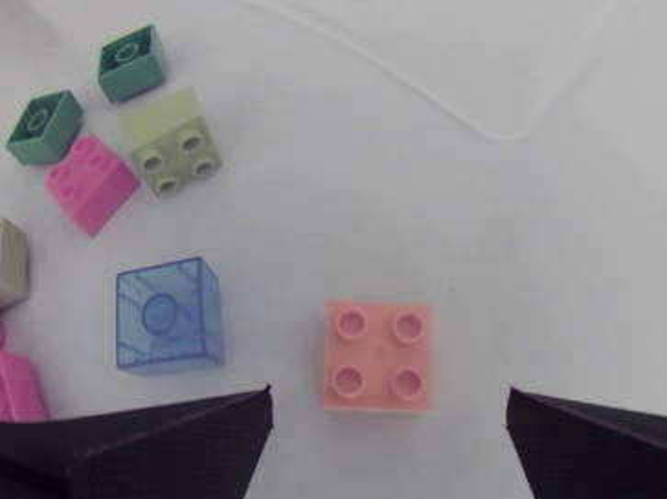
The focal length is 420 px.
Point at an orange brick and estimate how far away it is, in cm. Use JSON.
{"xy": [377, 356], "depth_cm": 11.7}
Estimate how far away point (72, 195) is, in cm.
12.1
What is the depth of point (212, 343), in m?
0.117
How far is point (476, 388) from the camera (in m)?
0.134
